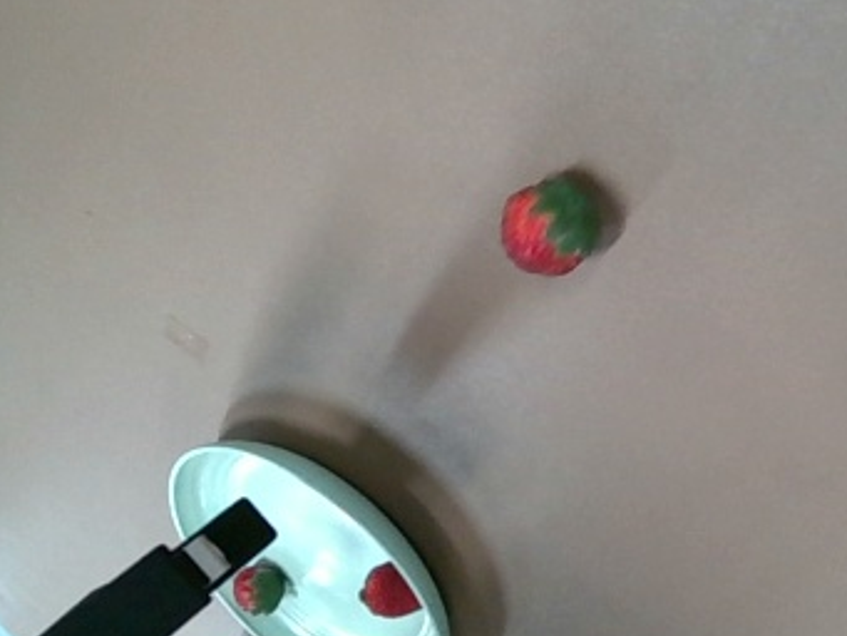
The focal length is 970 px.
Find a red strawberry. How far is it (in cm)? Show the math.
Pixel: (550, 217)
Edge pixels: (502, 226), (599, 226)
Size in pixels = 599 − 502 = 97 px
Actual size ≈ 3.2 cm
Depth = focal length × actual size / size in pixels = 970 × 3.2 / 97 = 32.0 cm
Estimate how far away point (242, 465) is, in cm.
52.2
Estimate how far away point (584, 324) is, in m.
0.361
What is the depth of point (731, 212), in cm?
30.4
